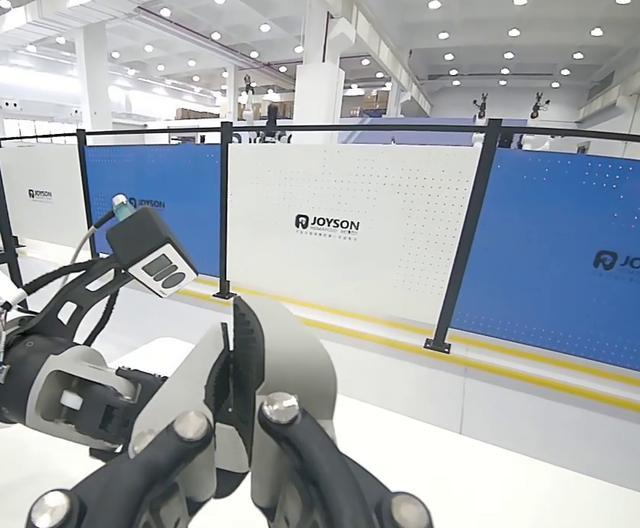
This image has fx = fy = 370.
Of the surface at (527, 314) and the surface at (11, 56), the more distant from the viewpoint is the surface at (11, 56).
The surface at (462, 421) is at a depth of one hundred sixty-one centimetres.
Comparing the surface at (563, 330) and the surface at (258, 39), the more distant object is the surface at (258, 39).
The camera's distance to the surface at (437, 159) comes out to one hundred eighty-three centimetres.
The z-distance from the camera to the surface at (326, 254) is two hundred eleven centimetres.
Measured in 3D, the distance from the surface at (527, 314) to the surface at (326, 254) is one hundred centimetres.
